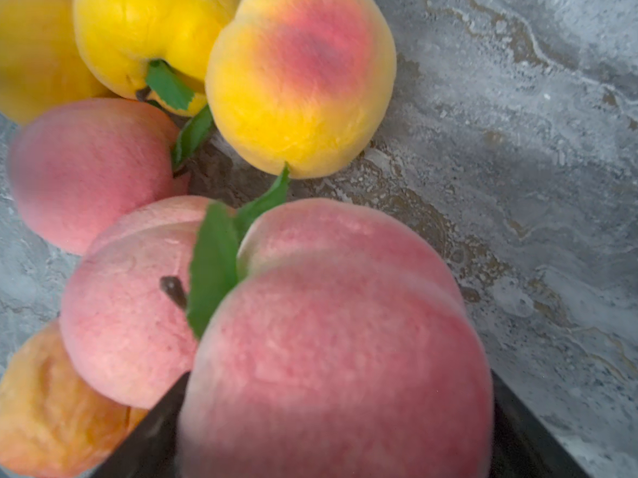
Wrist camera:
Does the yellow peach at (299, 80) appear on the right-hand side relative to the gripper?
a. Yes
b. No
b.

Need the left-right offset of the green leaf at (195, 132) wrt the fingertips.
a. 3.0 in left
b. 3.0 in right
a.

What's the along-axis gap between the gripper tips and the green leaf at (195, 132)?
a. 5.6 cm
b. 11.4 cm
b.

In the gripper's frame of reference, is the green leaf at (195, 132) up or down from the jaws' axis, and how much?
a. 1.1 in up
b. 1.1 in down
a.

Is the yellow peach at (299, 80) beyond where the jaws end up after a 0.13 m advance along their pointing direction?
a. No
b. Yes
a.

